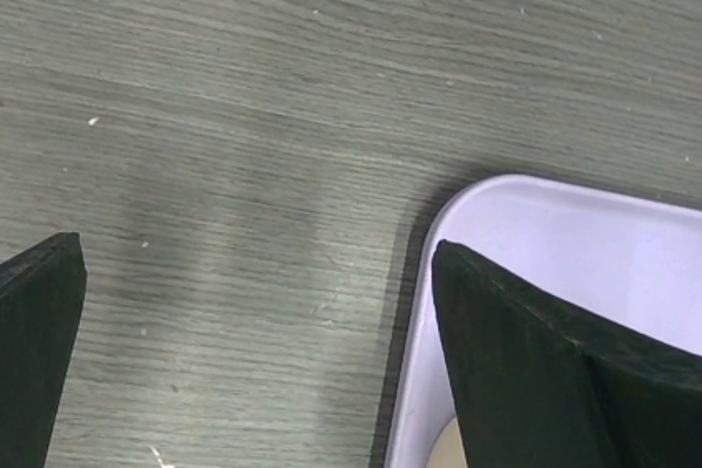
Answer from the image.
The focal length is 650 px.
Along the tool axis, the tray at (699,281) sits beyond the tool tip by five centimetres.
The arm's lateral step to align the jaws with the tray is eighteen centimetres right.
